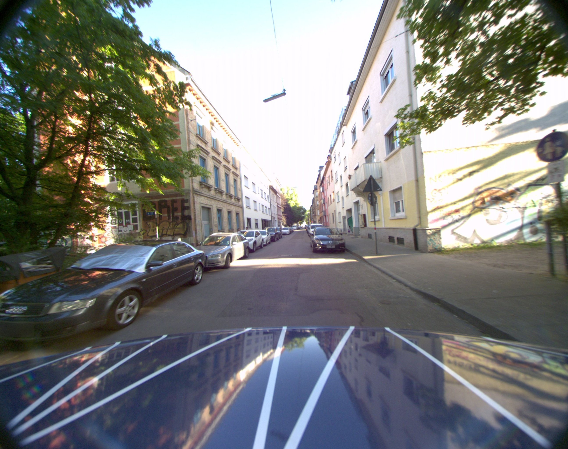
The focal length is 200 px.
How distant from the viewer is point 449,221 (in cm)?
769

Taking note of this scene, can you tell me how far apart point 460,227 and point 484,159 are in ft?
8.78

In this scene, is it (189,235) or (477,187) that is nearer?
(477,187)

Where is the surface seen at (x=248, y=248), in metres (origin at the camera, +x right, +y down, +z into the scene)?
(-2.06, 1.20, 11.15)

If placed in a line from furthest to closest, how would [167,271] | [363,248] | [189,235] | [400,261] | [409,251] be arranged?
1. [189,235]
2. [363,248]
3. [409,251]
4. [400,261]
5. [167,271]

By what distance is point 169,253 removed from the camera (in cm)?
512

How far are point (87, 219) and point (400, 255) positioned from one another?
13332 millimetres

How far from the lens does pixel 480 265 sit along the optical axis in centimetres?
585

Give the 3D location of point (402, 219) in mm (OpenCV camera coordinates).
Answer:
(5694, -342, 9721)

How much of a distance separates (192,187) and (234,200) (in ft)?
25.8

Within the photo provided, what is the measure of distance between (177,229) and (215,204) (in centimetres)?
414

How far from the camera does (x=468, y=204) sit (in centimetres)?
758

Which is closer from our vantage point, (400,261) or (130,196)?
(400,261)

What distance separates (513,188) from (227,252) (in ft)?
36.9

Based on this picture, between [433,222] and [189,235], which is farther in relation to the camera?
[189,235]

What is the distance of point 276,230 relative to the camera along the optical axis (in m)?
23.9

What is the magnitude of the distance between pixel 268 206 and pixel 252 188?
11.7 meters

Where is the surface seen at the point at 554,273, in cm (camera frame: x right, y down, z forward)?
(559, 97, 414)

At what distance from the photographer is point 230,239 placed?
31.0ft

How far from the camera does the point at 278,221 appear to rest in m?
54.3

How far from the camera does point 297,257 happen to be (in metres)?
10.3

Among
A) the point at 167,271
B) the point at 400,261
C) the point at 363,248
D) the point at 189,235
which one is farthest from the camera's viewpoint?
the point at 189,235

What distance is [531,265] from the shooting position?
5486 millimetres
